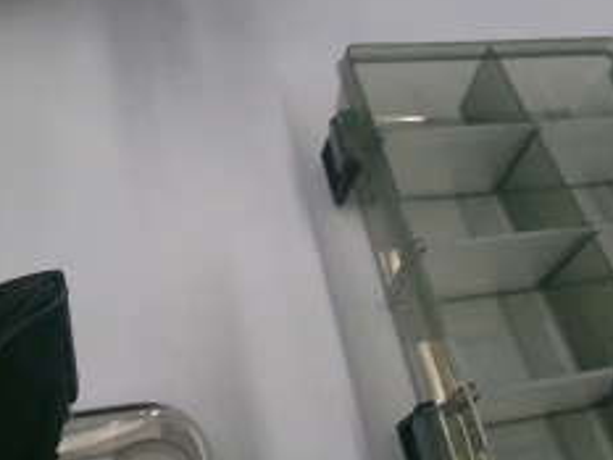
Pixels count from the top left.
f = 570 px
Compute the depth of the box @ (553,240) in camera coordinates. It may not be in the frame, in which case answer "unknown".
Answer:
Looks like 19.4 cm.
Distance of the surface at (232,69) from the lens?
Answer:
It's about 28.0 cm away.
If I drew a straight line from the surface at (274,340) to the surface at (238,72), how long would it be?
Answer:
Somewhere around 14.0 cm.
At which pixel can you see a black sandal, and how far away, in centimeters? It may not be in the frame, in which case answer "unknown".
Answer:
unknown
